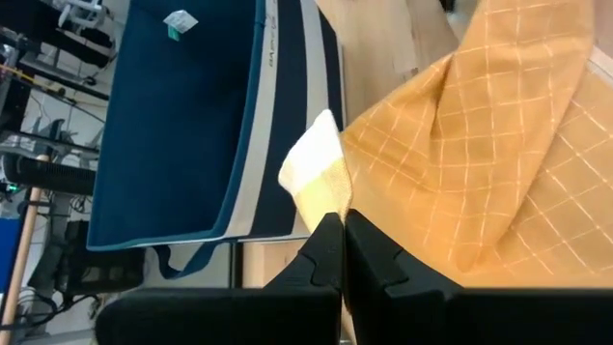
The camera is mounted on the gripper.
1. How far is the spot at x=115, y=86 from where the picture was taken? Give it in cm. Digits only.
44.2
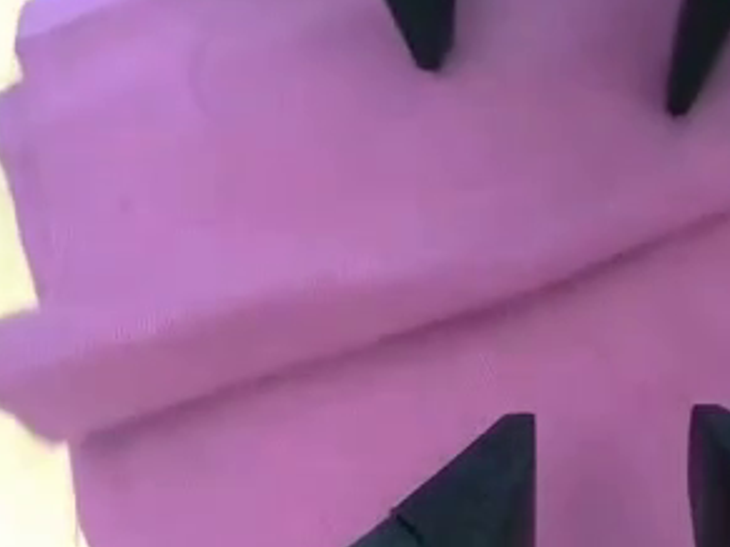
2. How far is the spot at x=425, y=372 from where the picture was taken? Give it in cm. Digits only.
15.1
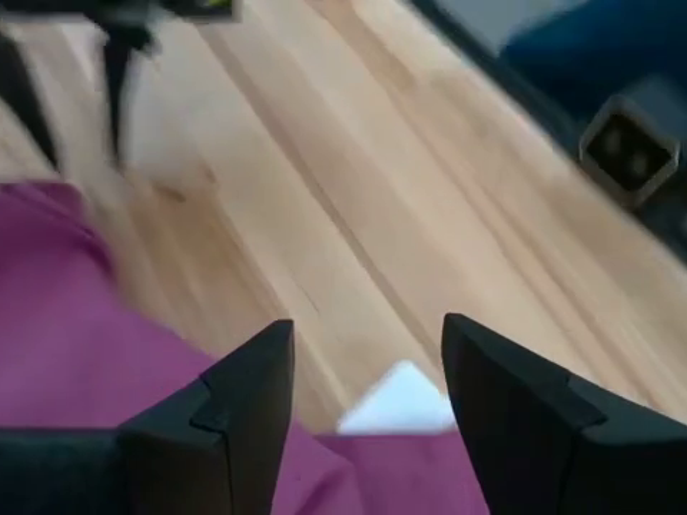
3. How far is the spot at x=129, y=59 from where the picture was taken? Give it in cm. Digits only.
24.0
